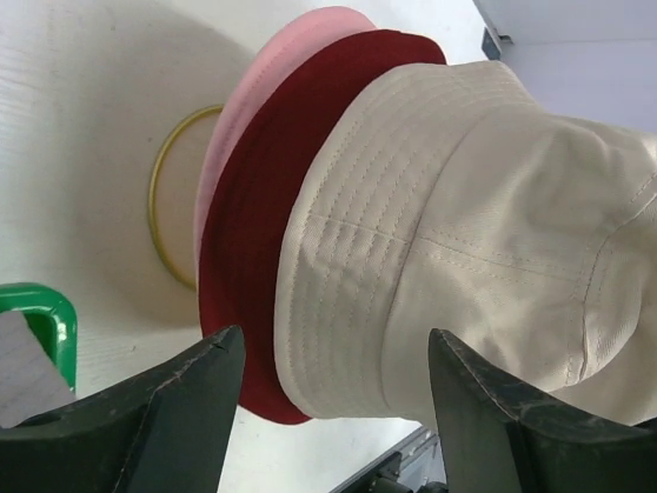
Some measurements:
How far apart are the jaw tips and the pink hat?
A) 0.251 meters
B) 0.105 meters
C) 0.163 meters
C)
